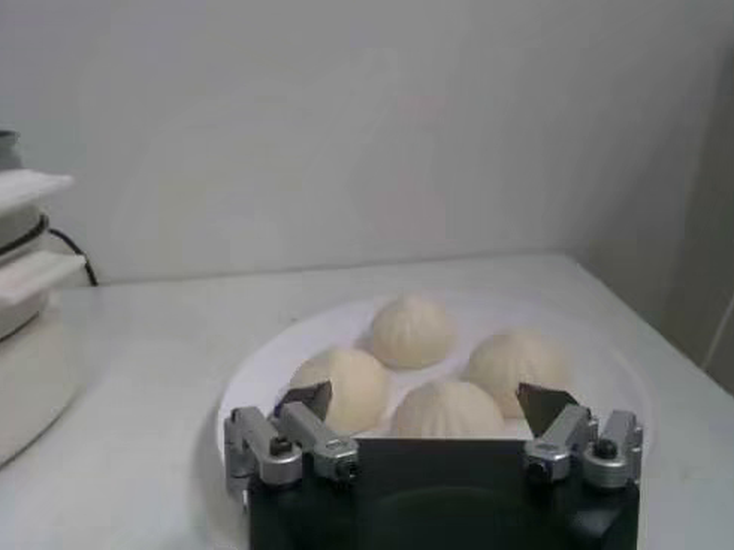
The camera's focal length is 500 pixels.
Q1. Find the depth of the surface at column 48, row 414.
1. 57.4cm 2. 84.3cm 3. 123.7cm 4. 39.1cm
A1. 4.

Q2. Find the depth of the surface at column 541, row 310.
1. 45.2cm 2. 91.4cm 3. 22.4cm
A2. 1.

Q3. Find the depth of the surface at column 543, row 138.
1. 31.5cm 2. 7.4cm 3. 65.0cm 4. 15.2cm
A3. 3.

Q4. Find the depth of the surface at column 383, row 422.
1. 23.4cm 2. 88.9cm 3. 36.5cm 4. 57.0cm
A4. 3.

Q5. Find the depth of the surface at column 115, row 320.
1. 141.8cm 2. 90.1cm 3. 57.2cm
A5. 3.

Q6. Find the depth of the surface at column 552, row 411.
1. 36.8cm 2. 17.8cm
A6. 2.

